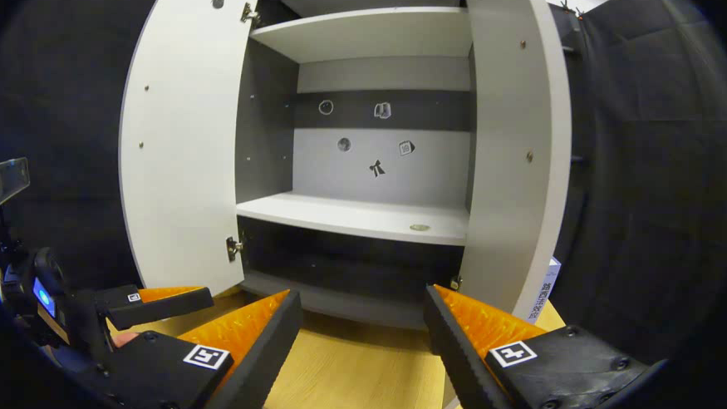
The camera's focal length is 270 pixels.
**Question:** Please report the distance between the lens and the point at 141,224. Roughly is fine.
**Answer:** 12 in

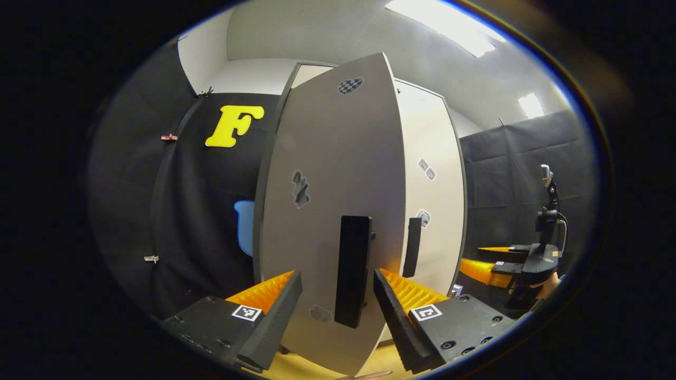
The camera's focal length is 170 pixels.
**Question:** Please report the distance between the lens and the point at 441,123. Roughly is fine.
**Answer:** 16 in

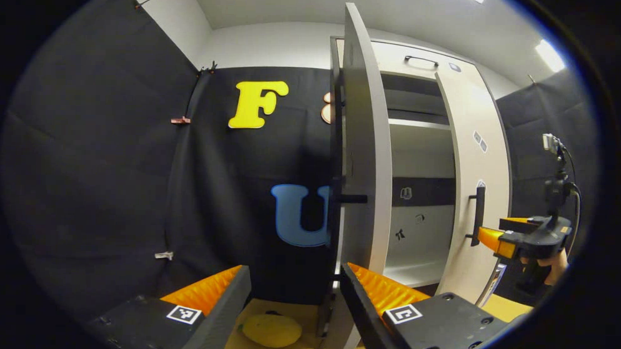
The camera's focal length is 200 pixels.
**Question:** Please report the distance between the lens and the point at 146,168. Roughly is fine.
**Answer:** 22 in

